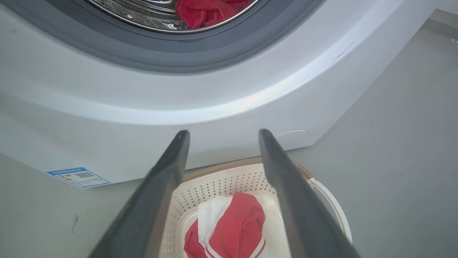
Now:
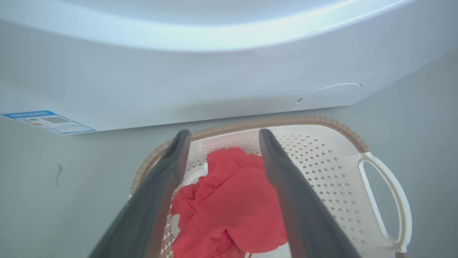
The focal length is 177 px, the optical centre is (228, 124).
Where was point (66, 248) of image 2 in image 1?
out of view
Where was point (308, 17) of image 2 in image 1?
[248, 100]
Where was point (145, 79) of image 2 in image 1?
[155, 140]
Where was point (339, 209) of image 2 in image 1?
hidden
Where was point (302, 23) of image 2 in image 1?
[245, 103]
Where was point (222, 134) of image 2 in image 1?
[207, 175]
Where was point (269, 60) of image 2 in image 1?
[232, 123]
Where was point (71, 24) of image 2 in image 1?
[119, 115]
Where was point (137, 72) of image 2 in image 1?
[151, 137]
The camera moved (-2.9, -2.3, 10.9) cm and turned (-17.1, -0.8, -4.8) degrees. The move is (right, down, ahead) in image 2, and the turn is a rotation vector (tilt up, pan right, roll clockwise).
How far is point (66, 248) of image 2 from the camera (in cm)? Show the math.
In image 1: out of view, so can't triangulate
Depth by eye ≈ 29.3 cm
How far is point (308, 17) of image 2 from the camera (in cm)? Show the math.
In image 1: (248, 100)
Lens distortion: small
Without the rotation = (248, 100) rotated by (17.1, 0.8, 4.8) degrees = (257, 44)
Disparity in x = 257 - 308 = -51 px
Pixels from centre = 257 - 228 = 29 px
Depth = (focal length * move right - pixels from centre * move ahead) / disparity = (177 * (-2.9) - 29 * 10.9) / (-51) = (-513.3 - 316.1) / (-51) = -829.4 / (-51) = 16.3 cm
